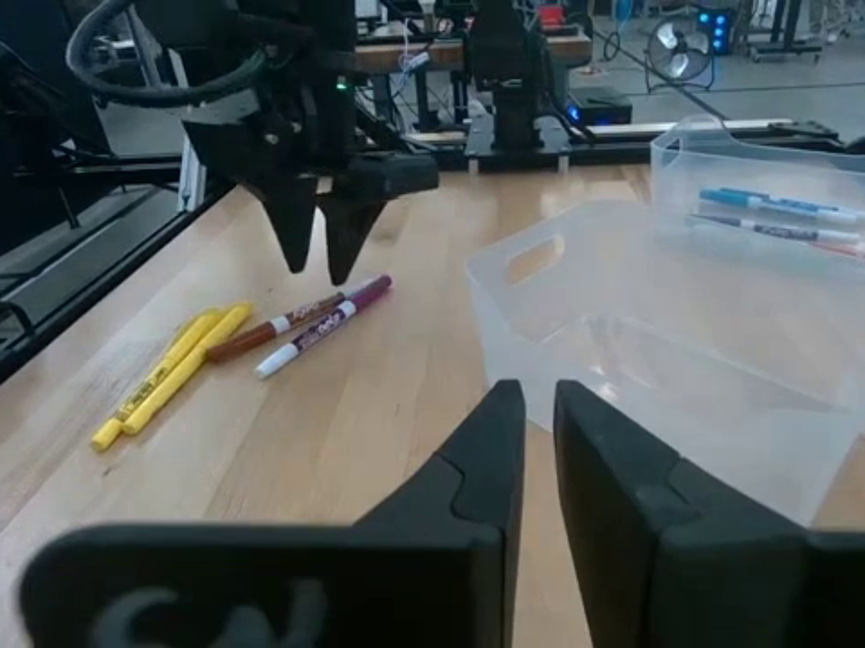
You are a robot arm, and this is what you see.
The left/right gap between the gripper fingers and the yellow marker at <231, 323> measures 19.1 cm left.
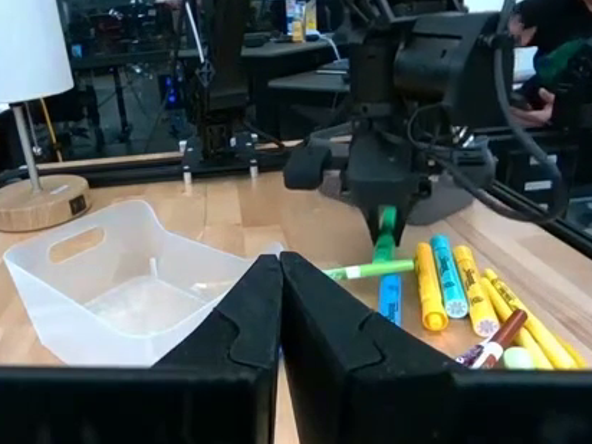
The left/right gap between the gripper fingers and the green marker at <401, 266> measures 13.4 cm right.
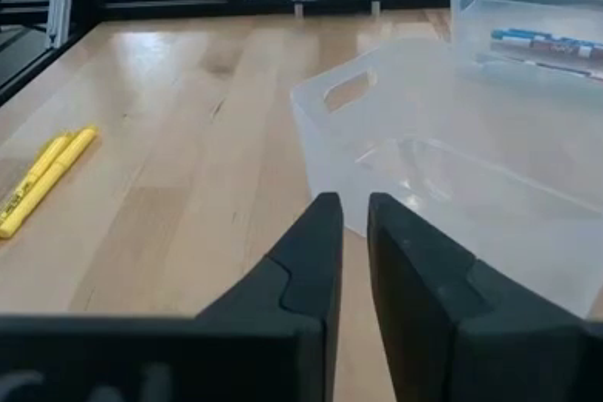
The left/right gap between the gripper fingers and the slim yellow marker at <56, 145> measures 21.6 cm left.
